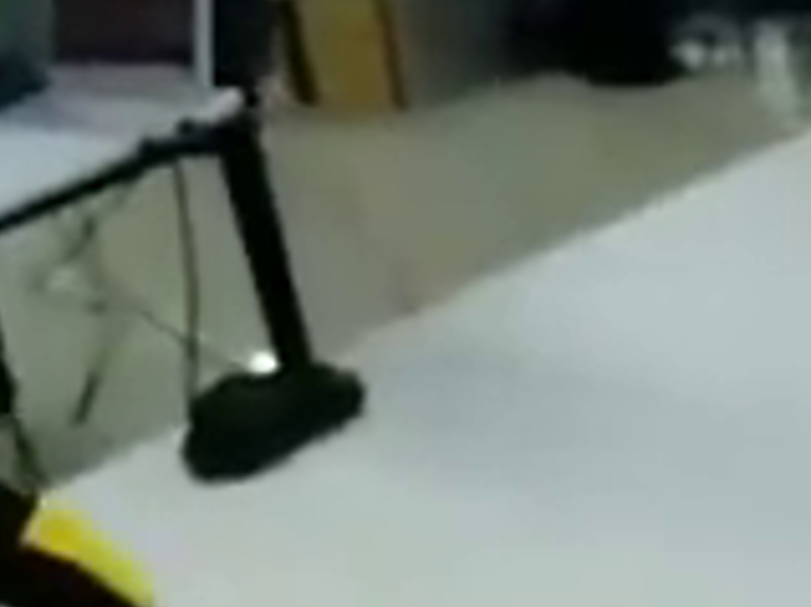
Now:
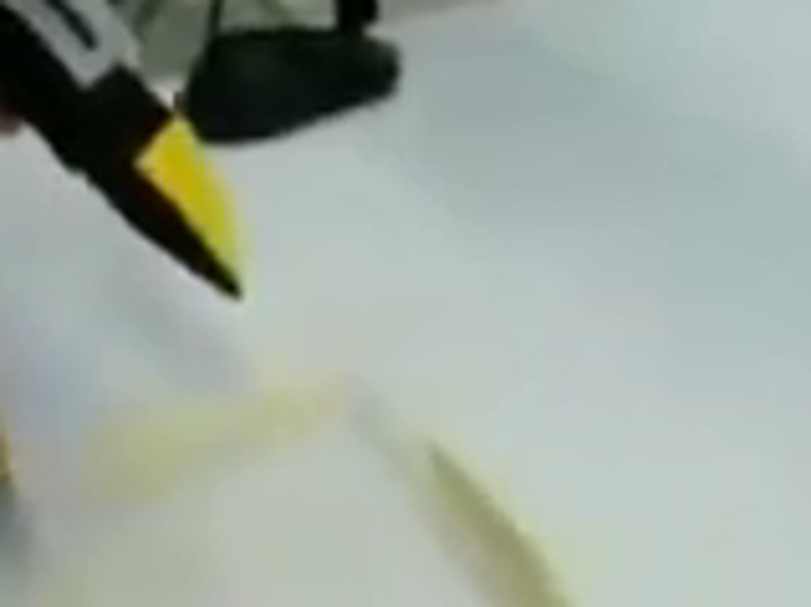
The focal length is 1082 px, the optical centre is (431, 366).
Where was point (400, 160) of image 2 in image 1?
[388, 458]
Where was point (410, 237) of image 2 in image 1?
[417, 517]
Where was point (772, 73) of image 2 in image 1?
[674, 318]
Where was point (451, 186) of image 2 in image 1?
[437, 470]
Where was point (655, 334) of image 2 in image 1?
[636, 545]
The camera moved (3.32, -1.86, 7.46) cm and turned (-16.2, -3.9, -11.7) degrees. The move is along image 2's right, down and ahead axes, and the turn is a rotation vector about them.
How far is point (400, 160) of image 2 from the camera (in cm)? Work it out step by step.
Match in image 1: (388, 458)
Lens distortion: small
Corrected for the turn = (388, 458) rotated by (16.2, 3.9, 11.7) degrees = (475, 148)
Disparity in x = 475 - 400 = 75 px
Pixels from centre = 475 - 431 = 44 px
Depth = (focal length · move right - pixels from centre · move ahead) / disparity = (1082 · 3.32 - 44 · 7.46) / 75 = (3592.24 - 328.24) / 75 = 3264 / 75 = 43.5 cm
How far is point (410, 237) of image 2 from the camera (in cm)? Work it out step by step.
Match in image 1: (417, 517)
Lens distortion: small
Corrected for the turn = (417, 517) rotated by (16.2, 3.9, 11.7) degrees = (492, 213)
Disparity in x = 492 - 410 = 82 px
Pixels from centre = 492 - 431 = 61 px
Depth = (focal length · move right - pixels from centre · move ahead) / disparity = (1082 · 3.32 - 61 · 7.46) / 82 = (3592.24 - 455.06) / 82 = 3137.18 / 82 = 38.3 cm
